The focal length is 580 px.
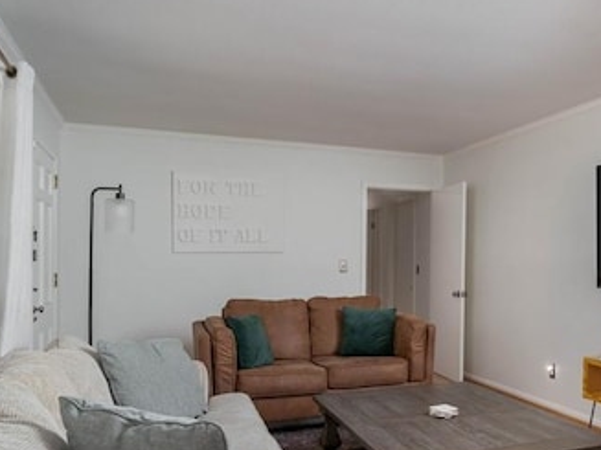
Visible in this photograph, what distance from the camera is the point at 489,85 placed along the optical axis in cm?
366

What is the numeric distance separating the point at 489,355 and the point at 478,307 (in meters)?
0.48

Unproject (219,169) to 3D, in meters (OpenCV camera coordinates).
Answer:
(-0.71, -0.51, 5.75)

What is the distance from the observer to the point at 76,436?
1442 millimetres

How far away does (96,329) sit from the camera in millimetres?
5437

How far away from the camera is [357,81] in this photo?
3.77 meters

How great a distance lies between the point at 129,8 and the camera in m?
2.91

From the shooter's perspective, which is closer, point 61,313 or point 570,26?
point 570,26

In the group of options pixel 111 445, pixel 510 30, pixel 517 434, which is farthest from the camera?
pixel 510 30

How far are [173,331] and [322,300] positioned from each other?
4.87ft

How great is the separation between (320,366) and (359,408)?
4.66ft

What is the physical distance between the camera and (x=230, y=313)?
15.8 feet

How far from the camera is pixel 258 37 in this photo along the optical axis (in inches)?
124

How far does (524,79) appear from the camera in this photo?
138 inches

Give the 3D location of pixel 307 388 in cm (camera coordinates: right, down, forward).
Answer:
(7, 115, 410)

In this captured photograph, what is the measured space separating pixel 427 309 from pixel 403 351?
6.55 feet

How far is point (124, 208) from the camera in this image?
16.2 ft

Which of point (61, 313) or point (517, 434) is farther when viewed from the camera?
point (61, 313)

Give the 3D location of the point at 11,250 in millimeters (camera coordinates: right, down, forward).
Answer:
(-1193, 118, 2767)

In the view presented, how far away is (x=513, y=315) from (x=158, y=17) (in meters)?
3.63

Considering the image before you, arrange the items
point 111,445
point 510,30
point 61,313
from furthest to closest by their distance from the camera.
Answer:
point 61,313, point 510,30, point 111,445

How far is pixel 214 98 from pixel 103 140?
1594 millimetres

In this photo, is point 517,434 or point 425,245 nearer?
point 517,434
